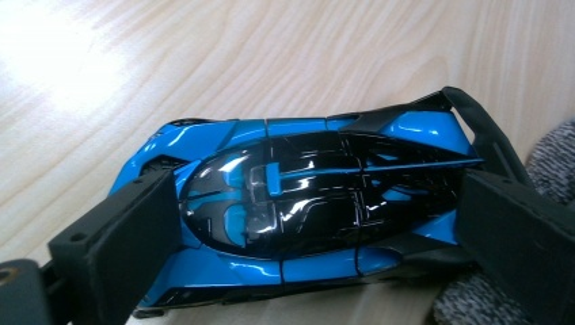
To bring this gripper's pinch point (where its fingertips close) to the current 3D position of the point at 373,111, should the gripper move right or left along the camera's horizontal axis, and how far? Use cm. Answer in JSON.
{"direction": "right", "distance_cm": 2.5}

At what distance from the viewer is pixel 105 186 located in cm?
12.4

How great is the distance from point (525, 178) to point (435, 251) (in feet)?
0.12

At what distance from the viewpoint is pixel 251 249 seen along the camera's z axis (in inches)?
3.67

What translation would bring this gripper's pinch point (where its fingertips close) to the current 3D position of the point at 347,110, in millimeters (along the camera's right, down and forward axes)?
(22, -35, 41)

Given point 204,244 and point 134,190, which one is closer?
point 134,190

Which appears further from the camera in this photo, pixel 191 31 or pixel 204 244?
pixel 191 31

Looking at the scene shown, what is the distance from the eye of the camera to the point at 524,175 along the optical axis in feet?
0.32

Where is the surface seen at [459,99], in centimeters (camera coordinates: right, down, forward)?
(6.7, -2.5, 11.5)

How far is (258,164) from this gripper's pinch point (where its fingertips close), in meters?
0.02

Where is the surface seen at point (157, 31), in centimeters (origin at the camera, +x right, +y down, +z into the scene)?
(-7.6, -7.7, 17.2)

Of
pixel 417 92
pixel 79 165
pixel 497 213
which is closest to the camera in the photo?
pixel 497 213

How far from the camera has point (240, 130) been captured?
0.11 meters

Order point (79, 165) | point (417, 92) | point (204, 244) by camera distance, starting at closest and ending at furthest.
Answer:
point (204, 244)
point (79, 165)
point (417, 92)

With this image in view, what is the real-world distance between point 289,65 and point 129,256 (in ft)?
0.43

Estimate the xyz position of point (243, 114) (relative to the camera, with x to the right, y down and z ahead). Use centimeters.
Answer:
(-2.2, -2.4, 14.8)

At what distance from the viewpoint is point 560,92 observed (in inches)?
6.82

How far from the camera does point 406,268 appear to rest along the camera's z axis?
9.7 cm

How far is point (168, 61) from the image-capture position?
0.16 metres

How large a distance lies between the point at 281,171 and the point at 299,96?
0.235ft

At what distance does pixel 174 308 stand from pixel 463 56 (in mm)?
204

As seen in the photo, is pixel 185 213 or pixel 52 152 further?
pixel 52 152

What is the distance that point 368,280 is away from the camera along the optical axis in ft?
0.34

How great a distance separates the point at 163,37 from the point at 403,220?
16.1 cm

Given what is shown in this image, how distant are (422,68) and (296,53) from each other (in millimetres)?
76

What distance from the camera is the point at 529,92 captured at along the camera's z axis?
6.74 inches

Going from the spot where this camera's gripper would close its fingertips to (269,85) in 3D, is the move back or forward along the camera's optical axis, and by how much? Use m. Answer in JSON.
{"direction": "forward", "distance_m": 0.045}
